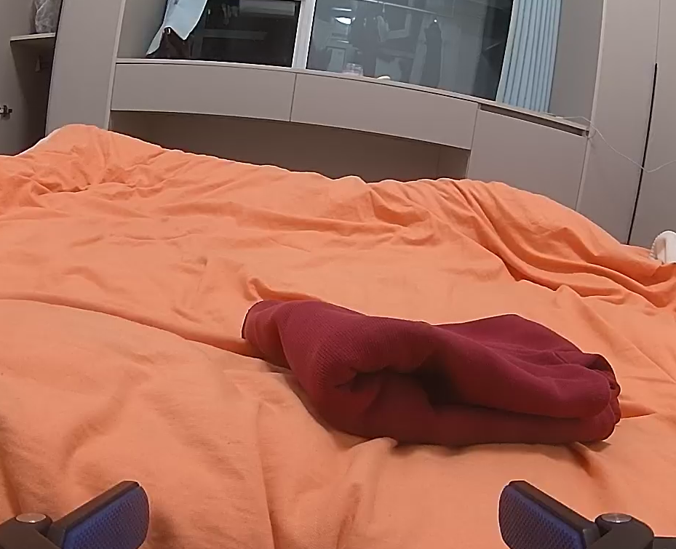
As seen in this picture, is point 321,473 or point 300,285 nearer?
point 321,473

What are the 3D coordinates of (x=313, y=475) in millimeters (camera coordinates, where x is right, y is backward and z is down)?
(-10, -202, 78)

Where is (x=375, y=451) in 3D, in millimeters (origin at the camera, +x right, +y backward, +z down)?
(16, -226, 76)

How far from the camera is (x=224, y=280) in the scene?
0.64 meters

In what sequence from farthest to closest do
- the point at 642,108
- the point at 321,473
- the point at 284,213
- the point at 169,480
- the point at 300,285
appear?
the point at 642,108 > the point at 284,213 > the point at 300,285 > the point at 321,473 > the point at 169,480

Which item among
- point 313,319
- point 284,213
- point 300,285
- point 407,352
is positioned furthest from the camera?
point 284,213

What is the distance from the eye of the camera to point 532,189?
6.545 ft

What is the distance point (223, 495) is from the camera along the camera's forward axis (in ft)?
0.58

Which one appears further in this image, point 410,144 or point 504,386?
point 410,144

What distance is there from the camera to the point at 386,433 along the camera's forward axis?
0.25 m

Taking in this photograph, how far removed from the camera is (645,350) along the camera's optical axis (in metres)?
0.61

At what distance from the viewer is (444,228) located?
1063mm

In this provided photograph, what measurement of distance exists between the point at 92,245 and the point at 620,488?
731 mm

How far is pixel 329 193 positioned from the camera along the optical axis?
1.13 meters

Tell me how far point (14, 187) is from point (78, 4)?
1.32m

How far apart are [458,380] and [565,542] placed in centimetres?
16.5

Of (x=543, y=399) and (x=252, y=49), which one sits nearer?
(x=543, y=399)

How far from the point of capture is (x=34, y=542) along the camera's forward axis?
7.7cm

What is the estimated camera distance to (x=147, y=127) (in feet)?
6.62

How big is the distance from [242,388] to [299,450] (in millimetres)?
54

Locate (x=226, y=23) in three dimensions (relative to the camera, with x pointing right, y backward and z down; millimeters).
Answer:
(-548, -2526, -1292)

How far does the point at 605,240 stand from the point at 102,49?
1.83 m

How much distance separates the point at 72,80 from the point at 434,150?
1430 mm
